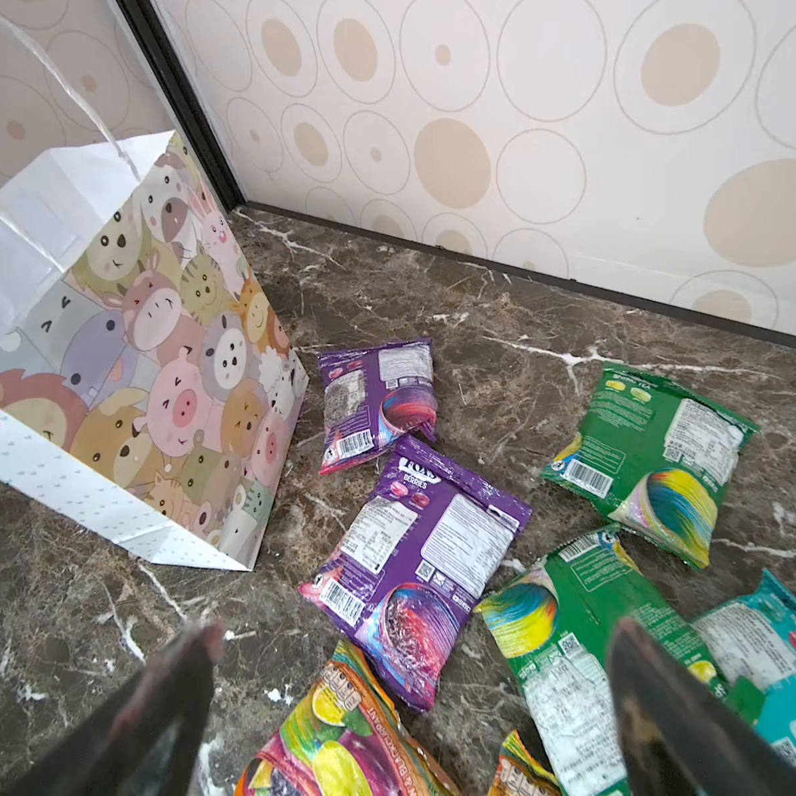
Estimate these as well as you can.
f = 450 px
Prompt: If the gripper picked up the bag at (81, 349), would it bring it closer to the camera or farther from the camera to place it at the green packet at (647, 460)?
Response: Farther.

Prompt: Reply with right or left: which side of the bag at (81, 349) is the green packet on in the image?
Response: Right.

